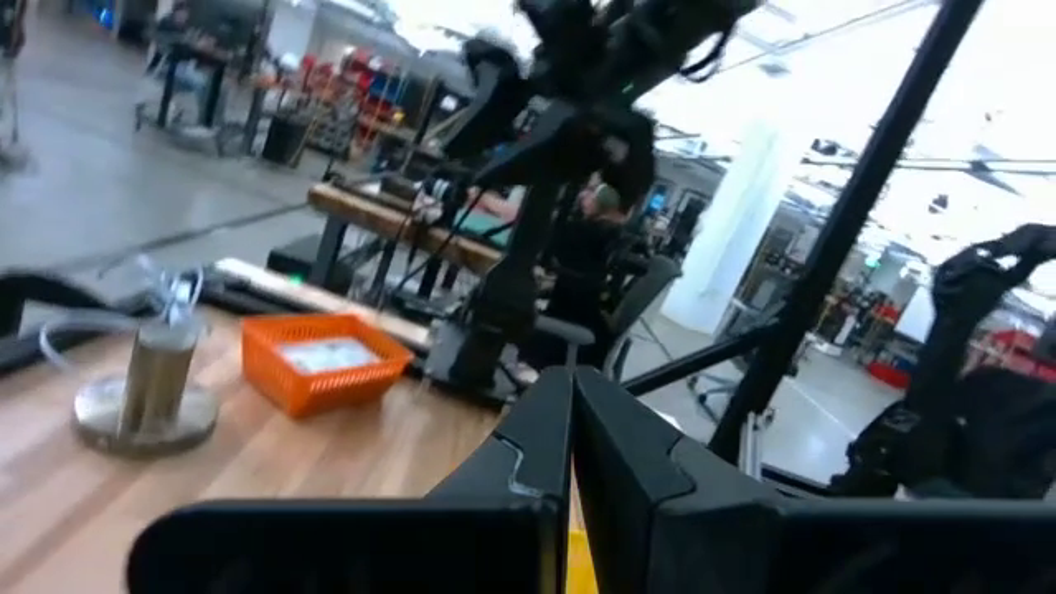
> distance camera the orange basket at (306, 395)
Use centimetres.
51.4 cm
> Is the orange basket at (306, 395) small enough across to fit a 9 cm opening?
No
